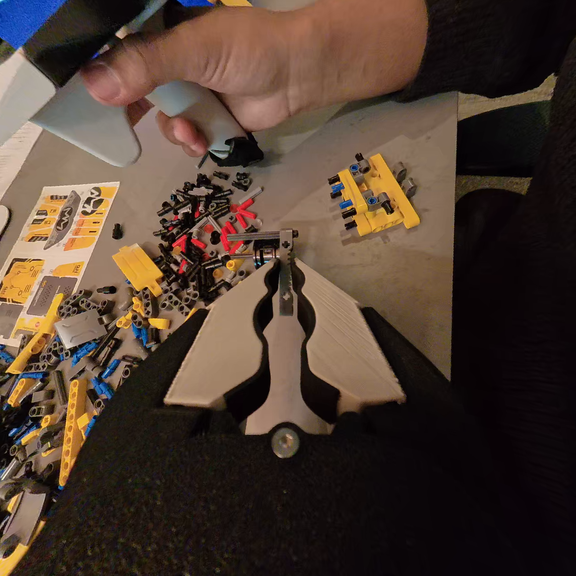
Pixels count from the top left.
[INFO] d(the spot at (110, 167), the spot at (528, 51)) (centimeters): 40.5
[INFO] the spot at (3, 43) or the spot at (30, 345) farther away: spot at (3, 43)
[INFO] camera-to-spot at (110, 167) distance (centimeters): 29.3
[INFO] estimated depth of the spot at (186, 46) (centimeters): 12.7
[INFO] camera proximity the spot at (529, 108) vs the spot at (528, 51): spot at (528, 51)
